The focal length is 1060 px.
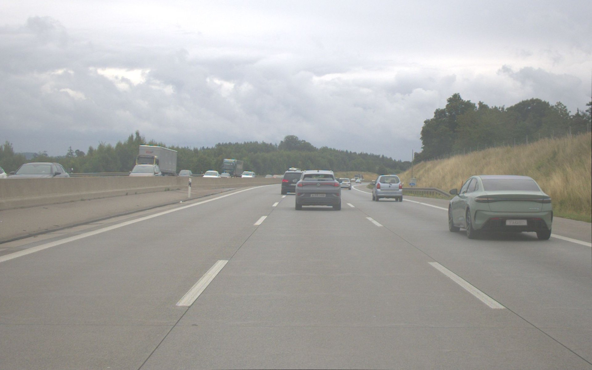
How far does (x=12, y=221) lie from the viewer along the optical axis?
25.9 meters

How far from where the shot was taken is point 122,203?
40.9 meters

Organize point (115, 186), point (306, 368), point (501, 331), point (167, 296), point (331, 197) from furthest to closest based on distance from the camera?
1. point (115, 186)
2. point (331, 197)
3. point (167, 296)
4. point (501, 331)
5. point (306, 368)

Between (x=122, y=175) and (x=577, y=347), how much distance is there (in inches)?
1561

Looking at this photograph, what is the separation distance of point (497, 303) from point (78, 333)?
4995 mm

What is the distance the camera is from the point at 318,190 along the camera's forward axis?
40098mm

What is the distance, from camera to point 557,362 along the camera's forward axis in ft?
28.0

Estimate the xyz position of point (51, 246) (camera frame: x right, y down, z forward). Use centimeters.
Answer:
(-469, 125, 2044)

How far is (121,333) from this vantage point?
985cm

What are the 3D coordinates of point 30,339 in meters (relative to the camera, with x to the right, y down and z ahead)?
(-2.34, 1.40, 9.42)

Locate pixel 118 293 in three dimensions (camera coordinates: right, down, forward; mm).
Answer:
(-2155, 1362, 12955)

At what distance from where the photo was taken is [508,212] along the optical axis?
72.5 feet

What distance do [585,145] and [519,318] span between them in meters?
54.8

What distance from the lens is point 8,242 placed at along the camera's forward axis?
21608mm

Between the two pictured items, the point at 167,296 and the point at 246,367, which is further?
the point at 167,296

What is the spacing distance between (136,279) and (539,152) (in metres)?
65.6

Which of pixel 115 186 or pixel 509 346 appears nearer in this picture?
pixel 509 346

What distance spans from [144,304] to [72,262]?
216 inches

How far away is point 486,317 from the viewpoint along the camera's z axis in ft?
36.4

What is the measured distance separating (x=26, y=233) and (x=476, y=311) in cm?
1481

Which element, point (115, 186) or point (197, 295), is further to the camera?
point (115, 186)

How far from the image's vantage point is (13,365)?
323 inches

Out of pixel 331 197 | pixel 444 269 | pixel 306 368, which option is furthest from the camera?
pixel 331 197
